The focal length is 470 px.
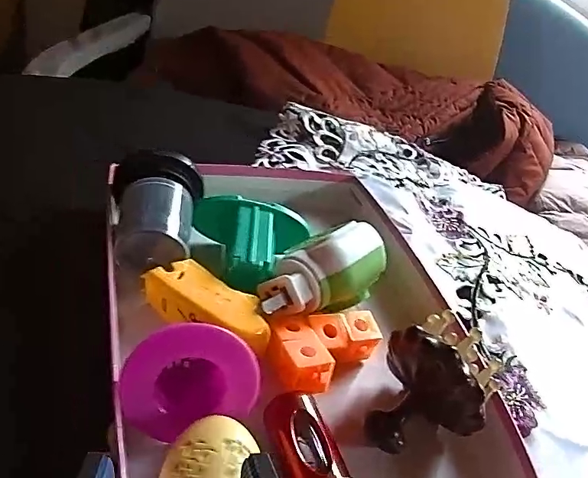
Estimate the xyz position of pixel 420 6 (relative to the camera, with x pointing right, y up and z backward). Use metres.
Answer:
(0.300, 0.512, -0.918)

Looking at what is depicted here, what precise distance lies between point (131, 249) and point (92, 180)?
0.126 m

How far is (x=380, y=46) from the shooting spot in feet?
3.112

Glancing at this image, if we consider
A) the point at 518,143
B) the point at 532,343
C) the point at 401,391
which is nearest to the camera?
the point at 401,391

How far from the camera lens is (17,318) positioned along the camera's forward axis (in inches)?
8.39

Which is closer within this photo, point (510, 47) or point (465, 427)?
point (465, 427)

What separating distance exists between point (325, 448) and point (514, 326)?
0.731ft

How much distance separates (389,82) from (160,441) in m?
0.808

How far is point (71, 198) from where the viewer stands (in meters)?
0.309

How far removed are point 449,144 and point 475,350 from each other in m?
0.610

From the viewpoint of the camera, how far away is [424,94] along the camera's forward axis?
2.689 ft

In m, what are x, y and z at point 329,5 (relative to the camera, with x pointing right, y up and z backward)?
(0.103, 0.502, -0.927)

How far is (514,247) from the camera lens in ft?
1.470

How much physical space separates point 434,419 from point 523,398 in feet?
0.358

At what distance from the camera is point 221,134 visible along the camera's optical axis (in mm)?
448

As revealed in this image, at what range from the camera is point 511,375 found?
0.287 metres

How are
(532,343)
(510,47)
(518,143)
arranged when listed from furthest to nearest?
(510,47)
(518,143)
(532,343)

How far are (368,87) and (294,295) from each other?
0.682 metres

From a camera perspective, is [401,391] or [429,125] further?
[429,125]

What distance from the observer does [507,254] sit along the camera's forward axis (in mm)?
428

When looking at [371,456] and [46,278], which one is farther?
[46,278]

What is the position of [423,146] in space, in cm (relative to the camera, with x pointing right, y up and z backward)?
(21.0, 15.2, -72.6)

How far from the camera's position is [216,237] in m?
0.291
